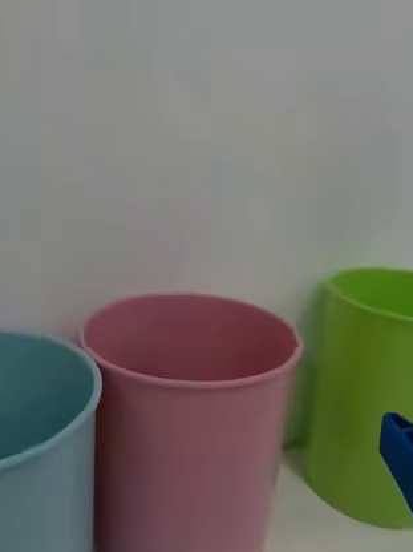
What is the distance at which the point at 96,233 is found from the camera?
413mm

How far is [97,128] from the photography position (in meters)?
0.39

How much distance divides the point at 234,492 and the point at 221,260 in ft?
0.68

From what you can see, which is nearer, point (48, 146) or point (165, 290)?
point (48, 146)

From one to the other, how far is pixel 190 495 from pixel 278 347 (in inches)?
5.19

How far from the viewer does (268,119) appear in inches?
18.38

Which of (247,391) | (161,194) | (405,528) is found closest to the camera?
(247,391)

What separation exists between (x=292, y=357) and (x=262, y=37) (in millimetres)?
268

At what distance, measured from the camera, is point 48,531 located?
26.4 cm

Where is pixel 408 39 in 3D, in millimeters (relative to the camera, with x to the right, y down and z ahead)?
(199, -233, 523)

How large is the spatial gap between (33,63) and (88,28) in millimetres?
47

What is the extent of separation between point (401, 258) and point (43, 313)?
1.370ft

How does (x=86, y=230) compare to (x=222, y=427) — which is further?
(x=86, y=230)

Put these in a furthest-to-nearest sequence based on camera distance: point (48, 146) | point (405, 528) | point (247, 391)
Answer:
point (405, 528) → point (48, 146) → point (247, 391)

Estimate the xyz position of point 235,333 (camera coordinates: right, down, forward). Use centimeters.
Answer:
(2.5, 5.0, 45.2)

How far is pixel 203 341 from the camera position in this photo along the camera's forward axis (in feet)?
1.52

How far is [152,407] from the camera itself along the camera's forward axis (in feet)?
1.05

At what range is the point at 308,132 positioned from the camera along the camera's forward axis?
0.49 metres

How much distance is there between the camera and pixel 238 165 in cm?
46.4

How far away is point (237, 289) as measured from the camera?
0.50m

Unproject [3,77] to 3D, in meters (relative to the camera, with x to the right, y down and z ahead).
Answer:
(-0.137, -0.134, 0.348)

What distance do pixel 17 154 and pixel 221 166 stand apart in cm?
17.1

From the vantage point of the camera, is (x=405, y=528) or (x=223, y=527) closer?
(x=223, y=527)
